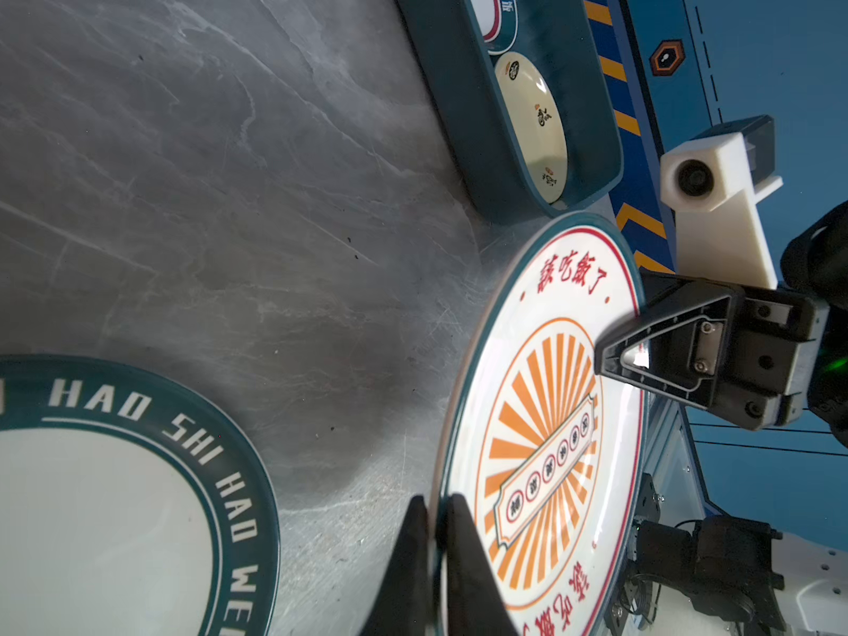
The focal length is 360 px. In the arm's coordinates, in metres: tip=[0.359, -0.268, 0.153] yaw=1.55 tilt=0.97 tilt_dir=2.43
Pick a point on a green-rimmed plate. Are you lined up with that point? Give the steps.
Green-rimmed plate: pixel (109, 522)
Spot straight below the gripper: (268, 457)
Offset right in the picture: about -0.062 m
Offset up in the picture: about -0.017 m
Picture right, in the arm's axes = (cos(yaw), sin(yaw)) = (cos(1.55), sin(1.55)) = (0.021, 1.000)
Picture up, in the arm's axes = (-sin(yaw), cos(yaw)) = (-1.000, 0.021)
Move = offset right * picture right + offset up * picture up = -0.062 * (0.021, 1.000) + (-0.017) * (-1.000, 0.021) = (0.016, -0.062) m
Target = tip + move = (0.359, -0.268) + (0.016, -0.062) = (0.375, -0.330) m
Distance to move = sqrt(0.016^2 + (-0.062)^2) = 0.064 m
Lined up (within 0.02 m)? 0.064 >= 0.02, so no
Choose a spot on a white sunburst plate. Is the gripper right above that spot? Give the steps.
White sunburst plate: pixel (541, 447)
Spot straight below the gripper: (268, 457)
Offset right in the picture: about 0.068 m
Offset up in the picture: about 0.010 m
Picture right, in the arm's axes = (cos(yaw), sin(yaw)) = (cos(1.55), sin(1.55)) = (0.021, 1.000)
Picture up, in the arm's axes = (-sin(yaw), cos(yaw)) = (-1.000, 0.021)
Move = offset right * picture right + offset up * picture up = 0.068 * (0.021, 1.000) + 0.010 * (-1.000, 0.021) = (-0.009, 0.068) m
Target = tip + move = (0.359, -0.268) + (-0.009, 0.068) = (0.350, -0.200) m
Distance to move = sqrt((-0.009)^2 + 0.068^2) = 0.069 m
Lined up (within 0.02 m)? 0.069 >= 0.02, so no
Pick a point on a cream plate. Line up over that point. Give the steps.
Cream plate: pixel (530, 102)
Spot straight below the gripper: (268, 457)
Offset right in the picture: about 0.253 m
Offset up in the picture: about 0.349 m
Picture right, in the arm's axes = (cos(yaw), sin(yaw)) = (cos(1.55), sin(1.55)) = (0.021, 1.000)
Picture up, in the arm's axes = (-sin(yaw), cos(yaw)) = (-1.000, 0.021)
Move = offset right * picture right + offset up * picture up = 0.253 * (0.021, 1.000) + 0.349 * (-1.000, 0.021) = (-0.344, 0.260) m
Target = tip + move = (0.359, -0.268) + (-0.344, 0.260) = (0.015, -0.008) m
Distance to move = sqrt((-0.344)^2 + 0.260^2) = 0.431 m
Already lined up (within 0.02 m)? 0.431 >= 0.02, so no
